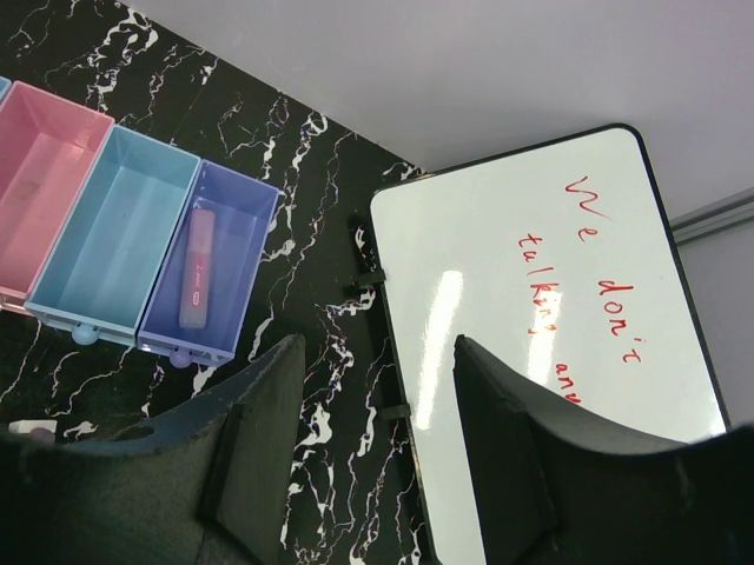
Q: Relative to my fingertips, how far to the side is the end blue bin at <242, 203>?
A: Left: 5.5 inches
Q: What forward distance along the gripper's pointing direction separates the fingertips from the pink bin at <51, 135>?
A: 11.8 inches
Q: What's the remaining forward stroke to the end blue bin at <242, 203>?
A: 11.3 inches
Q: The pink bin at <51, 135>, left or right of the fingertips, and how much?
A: Left: 12.0 inches
